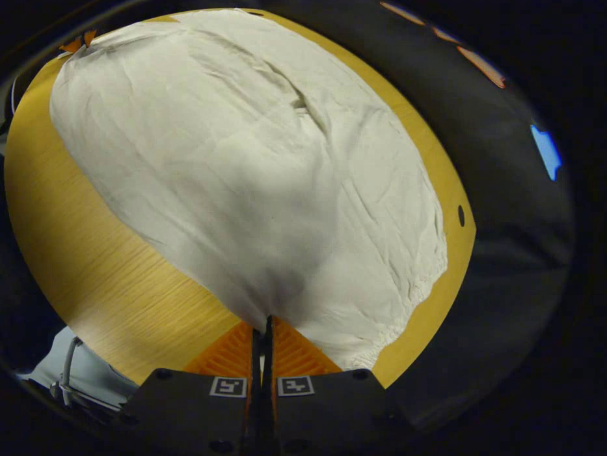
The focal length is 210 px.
- Judge whether point (x=427, y=294) lies more than 17 centimetres away from the camera.
[A] Yes
[B] No
- [A]
- How far away from the viewer does point (x=276, y=167) sit?
[A] 4.3 centimetres
[B] 31.3 centimetres
[C] 8.4 centimetres
[D] 16.2 centimetres
- [D]
- Looking at this photo, is point (x=415, y=169) farther from the camera than point (x=322, y=197)?
[A] Yes
[B] No
- [A]
- depth from camera for point (x=331, y=320)
[A] 9.4 centimetres
[B] 17.0 centimetres
[C] 5.2 centimetres
- [B]
- How much distance separates the camera from point (x=313, y=176)?
[A] 46.0 centimetres
[B] 73.7 centimetres
[C] 28.7 centimetres
[D] 17.9 centimetres
- [D]
- Camera-to-point (x=264, y=151) range?
[A] 16.0 centimetres
[B] 23.3 centimetres
- [A]
